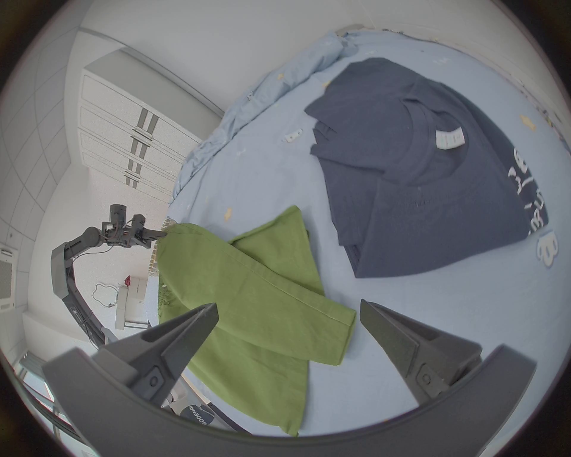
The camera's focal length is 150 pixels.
The spot at (x=165, y=189) appears at a camera distance of 179.6 centimetres.
In camera coordinates, the spot at (x=213, y=168) has a depth of 61.7 centimetres.
Along the camera's viewing axis, the spot at (x=331, y=289) is 15.4 centimetres out.
Of the pair the spot at (x=319, y=159) and the spot at (x=297, y=363), the one farther out is the spot at (x=319, y=159).
In this image, the depth of the spot at (x=351, y=192) is roughly 17.3 centimetres.
The distance between the camera and the spot at (x=310, y=91) comes out to 35.6 centimetres.
